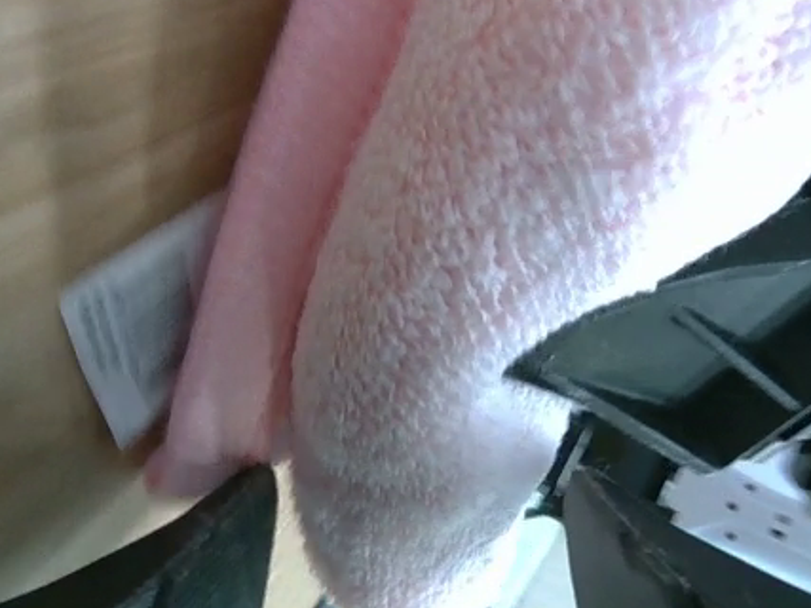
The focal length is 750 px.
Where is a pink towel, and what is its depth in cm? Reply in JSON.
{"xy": [612, 90], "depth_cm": 9.8}
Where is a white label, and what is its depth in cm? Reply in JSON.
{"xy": [126, 316], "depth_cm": 10.6}
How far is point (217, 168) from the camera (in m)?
0.110
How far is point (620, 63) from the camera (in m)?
0.096
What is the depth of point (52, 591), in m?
0.081
